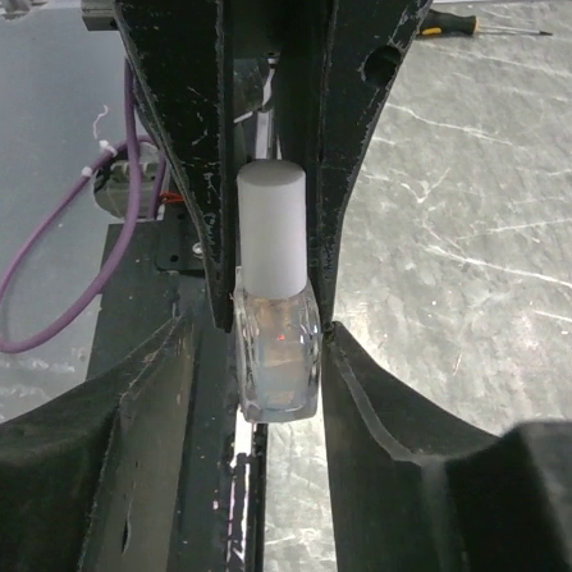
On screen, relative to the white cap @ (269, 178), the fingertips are lower.
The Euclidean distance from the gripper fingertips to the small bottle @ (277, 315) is 1.6 centimeters.
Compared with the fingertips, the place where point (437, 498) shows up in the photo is lower.
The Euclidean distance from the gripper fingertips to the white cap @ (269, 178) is 4.6 centimeters.
